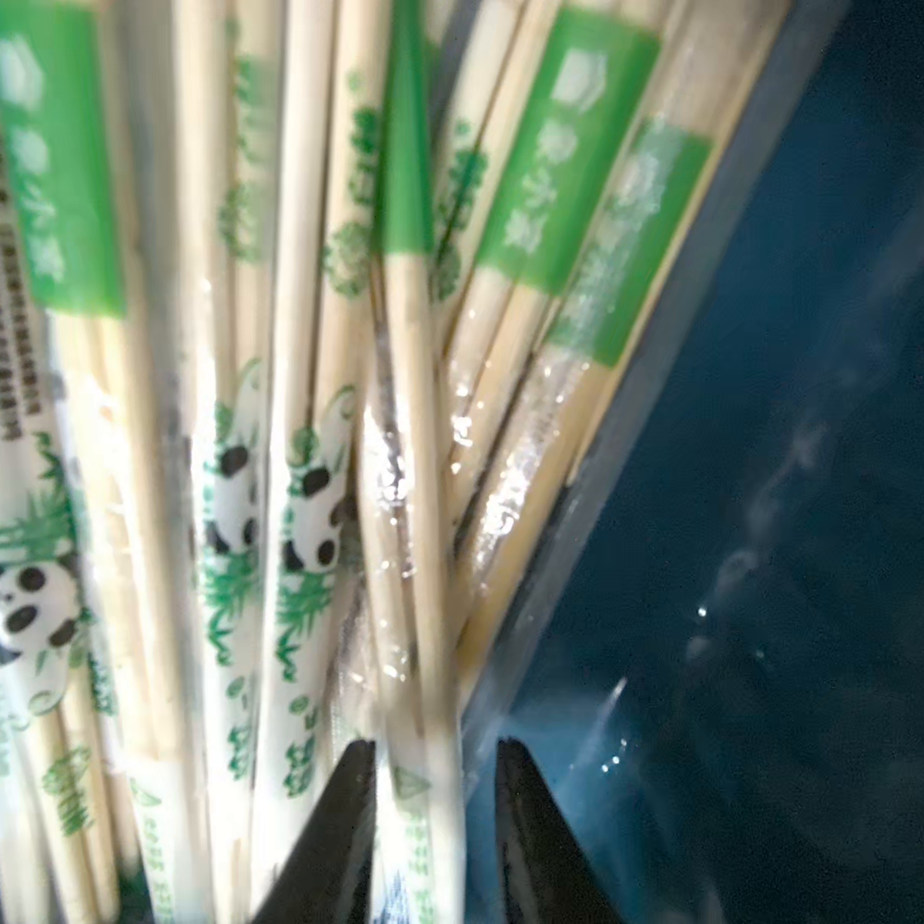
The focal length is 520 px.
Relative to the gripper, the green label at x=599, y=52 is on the right.
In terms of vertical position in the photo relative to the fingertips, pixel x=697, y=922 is further down.
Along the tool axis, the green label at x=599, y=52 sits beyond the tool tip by 0.8 cm.
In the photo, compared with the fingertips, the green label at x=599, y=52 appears higher.
